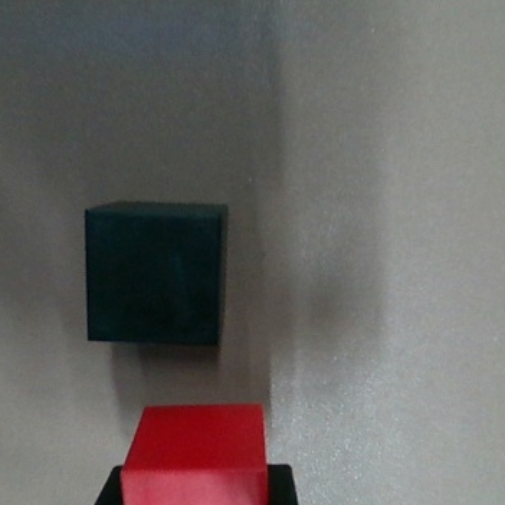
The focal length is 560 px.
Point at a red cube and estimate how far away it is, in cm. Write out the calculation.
Position in the image: (194, 469)
Edge pixels: (125, 500), (268, 496)
Size in pixels = √((268 - 125)² + (500 - 496)²) = 143 px
Physical size ≈ 3.2 cm
Distance = focal length · physical size / size in pixels = 560 · 3.2 / 143 = 12.5 cm
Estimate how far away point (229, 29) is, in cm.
15.9
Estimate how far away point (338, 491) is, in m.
0.189
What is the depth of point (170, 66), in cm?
16.2
